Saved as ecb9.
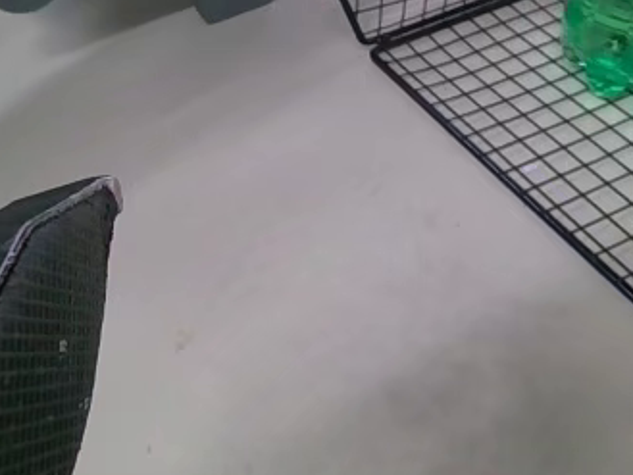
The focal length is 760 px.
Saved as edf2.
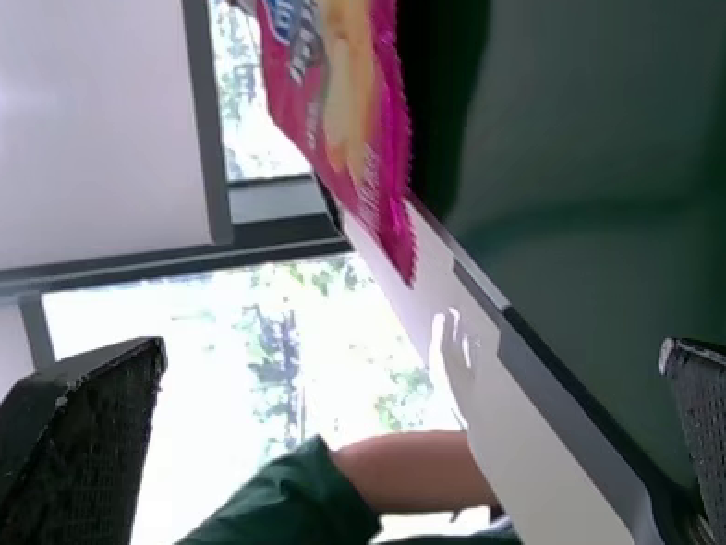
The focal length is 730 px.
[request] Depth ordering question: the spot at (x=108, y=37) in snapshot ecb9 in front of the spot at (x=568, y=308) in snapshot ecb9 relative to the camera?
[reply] nope
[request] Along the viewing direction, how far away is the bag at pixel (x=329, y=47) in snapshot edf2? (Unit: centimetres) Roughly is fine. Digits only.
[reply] 27
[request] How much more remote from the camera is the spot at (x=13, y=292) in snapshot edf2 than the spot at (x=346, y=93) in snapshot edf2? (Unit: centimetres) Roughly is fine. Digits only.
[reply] 59
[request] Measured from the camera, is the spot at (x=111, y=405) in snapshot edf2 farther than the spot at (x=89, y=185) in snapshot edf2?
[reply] nope
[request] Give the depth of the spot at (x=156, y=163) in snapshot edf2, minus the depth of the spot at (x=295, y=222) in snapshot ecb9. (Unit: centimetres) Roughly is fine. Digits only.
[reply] 59
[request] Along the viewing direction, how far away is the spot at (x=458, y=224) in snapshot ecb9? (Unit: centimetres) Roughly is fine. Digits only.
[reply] 28
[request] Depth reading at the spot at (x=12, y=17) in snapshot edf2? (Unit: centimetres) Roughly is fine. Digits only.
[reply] 78
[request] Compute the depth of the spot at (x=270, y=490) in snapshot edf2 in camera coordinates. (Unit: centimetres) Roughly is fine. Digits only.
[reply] 73
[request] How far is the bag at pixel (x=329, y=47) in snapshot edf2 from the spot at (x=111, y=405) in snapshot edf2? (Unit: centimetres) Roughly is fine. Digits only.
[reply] 21
